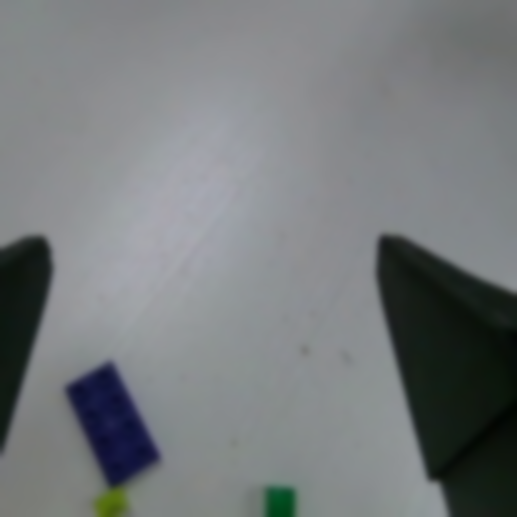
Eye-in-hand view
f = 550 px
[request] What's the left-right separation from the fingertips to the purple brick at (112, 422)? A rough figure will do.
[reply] left 63 millimetres
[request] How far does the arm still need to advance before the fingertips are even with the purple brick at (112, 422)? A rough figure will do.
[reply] 13 millimetres
